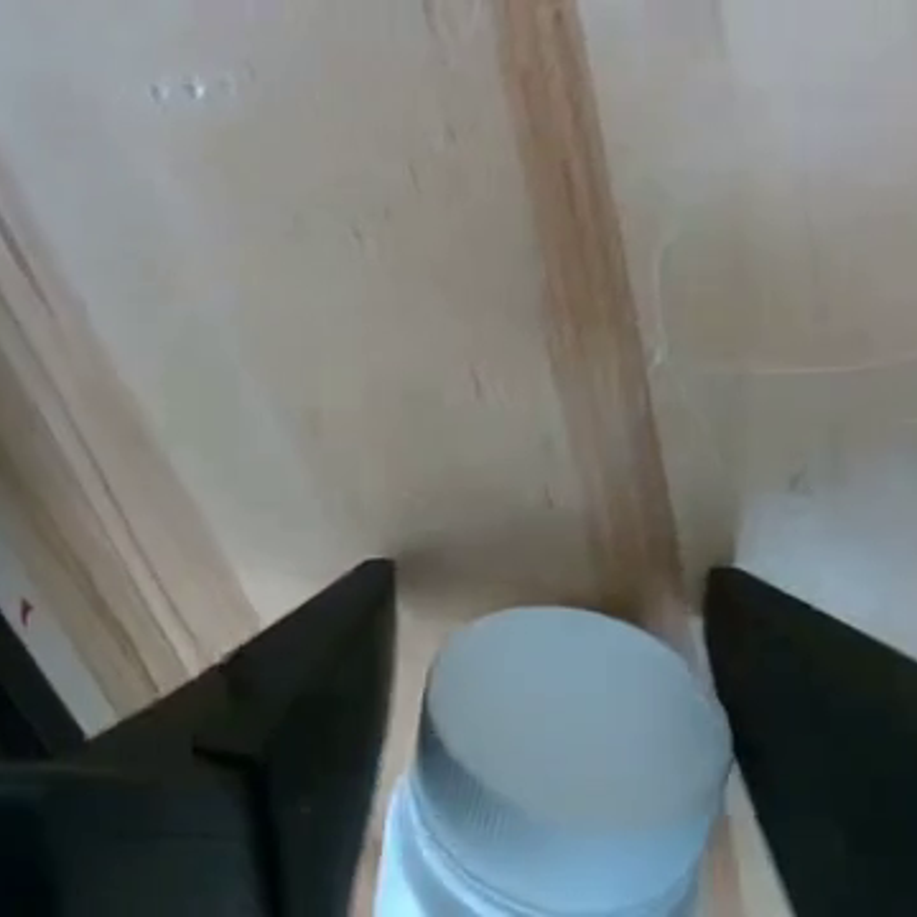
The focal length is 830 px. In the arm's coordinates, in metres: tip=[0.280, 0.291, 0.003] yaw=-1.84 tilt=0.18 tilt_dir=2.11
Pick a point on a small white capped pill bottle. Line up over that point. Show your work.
Small white capped pill bottle: pixel (576, 762)
Where the gripper would land: (566, 609)
Offset right in the picture ≈ 0.002 m
Offset up in the picture ≈ 0.000 m
Picture right, in the arm's axes = (cos(yaw), sin(yaw)) = (cos(-1.84), sin(-1.84)) = (-0.266, -0.964)
Picture up, in the arm's axes = (-sin(yaw), cos(yaw)) = (0.964, -0.266)
Move = offset right × picture right + offset up × picture up = 0.002 × (-0.266, -0.964) + 0.000 × (0.964, -0.266) = (-0.001, -0.002) m
Target = tip + move = (0.280, 0.291) + (-0.001, -0.002) = (0.279, 0.289) m
Distance to move = √((-0.001)² + (-0.002)²) = 0.002 m
Lined up before moving (within 0.02 m)? 0.002 < 0.02, so yes
